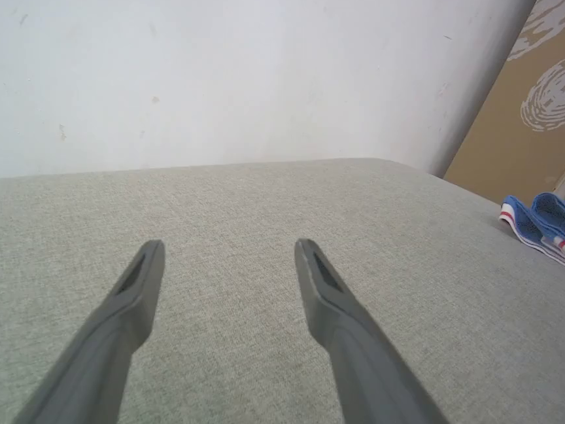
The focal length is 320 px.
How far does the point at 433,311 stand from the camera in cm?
22.0

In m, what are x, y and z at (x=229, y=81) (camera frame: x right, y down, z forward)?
(-0.082, -0.202, 0.488)

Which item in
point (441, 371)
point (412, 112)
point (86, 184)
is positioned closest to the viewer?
point (441, 371)

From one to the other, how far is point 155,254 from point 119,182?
21.7cm

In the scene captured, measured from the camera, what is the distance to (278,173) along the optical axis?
367 millimetres

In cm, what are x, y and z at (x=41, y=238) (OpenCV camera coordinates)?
(-15.4, 1.7, 18.9)

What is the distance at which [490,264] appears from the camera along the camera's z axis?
0.293 metres

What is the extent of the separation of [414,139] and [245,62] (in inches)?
23.20

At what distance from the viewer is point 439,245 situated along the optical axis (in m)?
0.302

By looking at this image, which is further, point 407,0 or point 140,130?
point 407,0

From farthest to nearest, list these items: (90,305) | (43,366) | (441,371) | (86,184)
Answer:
(86,184) → (441,371) → (90,305) → (43,366)

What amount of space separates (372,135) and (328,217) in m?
0.554

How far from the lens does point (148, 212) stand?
0.236 m

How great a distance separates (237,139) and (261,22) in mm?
186

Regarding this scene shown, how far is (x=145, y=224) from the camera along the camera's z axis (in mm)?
222

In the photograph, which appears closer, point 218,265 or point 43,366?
point 43,366

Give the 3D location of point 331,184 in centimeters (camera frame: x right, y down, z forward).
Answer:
(5.4, -3.1, 37.4)

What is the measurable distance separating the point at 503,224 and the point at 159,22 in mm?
470

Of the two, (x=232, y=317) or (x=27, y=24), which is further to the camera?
(x=27, y=24)

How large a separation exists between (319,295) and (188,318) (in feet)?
0.350

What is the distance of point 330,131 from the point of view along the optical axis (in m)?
0.694

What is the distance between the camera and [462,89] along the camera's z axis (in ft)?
3.011

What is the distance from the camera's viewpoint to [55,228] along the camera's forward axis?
0.199 metres
